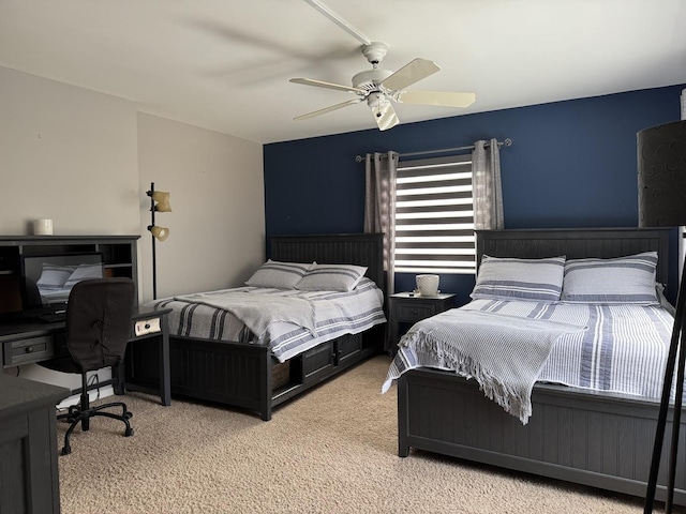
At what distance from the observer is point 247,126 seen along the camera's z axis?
505 cm

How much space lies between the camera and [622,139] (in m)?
4.07

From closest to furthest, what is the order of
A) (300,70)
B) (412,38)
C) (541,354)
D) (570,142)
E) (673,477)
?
(673,477) → (541,354) → (412,38) → (300,70) → (570,142)

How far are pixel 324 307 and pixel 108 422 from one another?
5.88ft

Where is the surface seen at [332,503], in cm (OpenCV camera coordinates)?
(-5, 119, 234)

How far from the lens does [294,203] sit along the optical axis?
583cm

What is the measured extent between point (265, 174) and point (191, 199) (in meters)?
1.28

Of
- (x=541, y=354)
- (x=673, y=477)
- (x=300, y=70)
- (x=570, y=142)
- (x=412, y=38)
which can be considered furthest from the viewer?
(x=570, y=142)

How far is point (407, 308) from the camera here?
183 inches

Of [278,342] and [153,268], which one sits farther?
[153,268]

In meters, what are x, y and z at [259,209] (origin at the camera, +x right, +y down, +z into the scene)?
(-1.02, -0.58, 5.94)

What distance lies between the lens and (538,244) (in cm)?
431

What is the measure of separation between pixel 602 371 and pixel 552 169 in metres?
2.54

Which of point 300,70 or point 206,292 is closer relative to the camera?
point 300,70

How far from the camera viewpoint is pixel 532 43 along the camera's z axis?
2998 millimetres

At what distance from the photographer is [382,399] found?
3.76 m

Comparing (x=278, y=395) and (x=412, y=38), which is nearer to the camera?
(x=412, y=38)

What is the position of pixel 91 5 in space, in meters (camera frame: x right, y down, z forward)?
(-1.25, -1.25, 2.42)

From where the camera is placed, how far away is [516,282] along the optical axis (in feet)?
12.6

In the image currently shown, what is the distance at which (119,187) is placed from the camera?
4.02m

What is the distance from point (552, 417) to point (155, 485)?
207 cm

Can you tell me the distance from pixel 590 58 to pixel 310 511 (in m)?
3.27

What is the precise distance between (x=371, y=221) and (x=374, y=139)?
0.90 meters
